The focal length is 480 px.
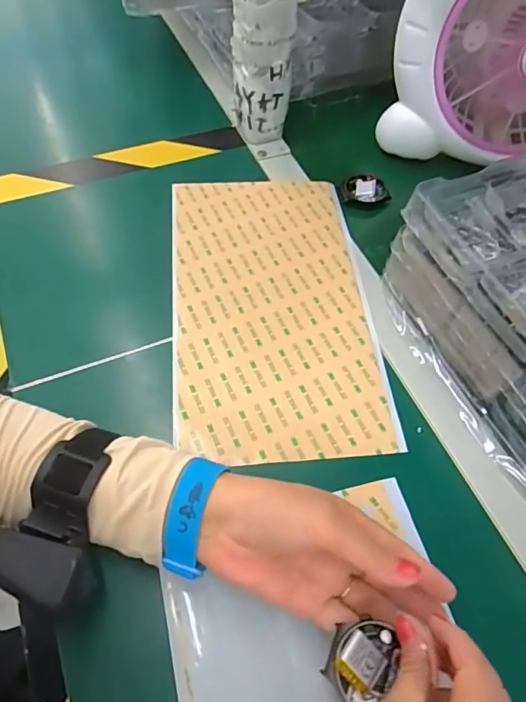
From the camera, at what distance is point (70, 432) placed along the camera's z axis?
289 mm

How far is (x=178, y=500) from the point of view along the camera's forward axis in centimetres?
26.0

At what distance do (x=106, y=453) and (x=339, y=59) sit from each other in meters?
0.511

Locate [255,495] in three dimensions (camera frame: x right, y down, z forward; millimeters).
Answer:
(-4, 76, 254)

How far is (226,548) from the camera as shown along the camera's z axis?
0.259 metres

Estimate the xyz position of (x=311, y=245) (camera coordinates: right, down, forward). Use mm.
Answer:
(46, -100, 458)

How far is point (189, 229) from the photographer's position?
18.16 inches

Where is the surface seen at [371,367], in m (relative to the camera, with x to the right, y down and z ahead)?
(0.087, 0.013, 0.390)

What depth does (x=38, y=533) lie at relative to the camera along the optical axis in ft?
0.872

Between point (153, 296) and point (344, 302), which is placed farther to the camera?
point (153, 296)

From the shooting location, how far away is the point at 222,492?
258 millimetres

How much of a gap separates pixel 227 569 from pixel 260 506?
42mm

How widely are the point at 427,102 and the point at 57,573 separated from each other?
20.44 inches

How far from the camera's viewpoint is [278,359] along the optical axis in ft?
1.287

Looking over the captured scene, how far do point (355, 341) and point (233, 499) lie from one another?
19.5cm

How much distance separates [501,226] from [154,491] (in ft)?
1.037

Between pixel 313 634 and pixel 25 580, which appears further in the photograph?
pixel 313 634

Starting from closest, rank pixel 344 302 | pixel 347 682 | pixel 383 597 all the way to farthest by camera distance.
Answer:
pixel 347 682
pixel 383 597
pixel 344 302

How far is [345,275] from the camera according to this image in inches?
17.29

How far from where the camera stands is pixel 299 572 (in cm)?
26.5

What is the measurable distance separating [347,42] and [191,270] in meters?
0.335

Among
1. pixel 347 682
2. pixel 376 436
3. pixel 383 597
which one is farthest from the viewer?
pixel 376 436

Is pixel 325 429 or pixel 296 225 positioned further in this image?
pixel 296 225
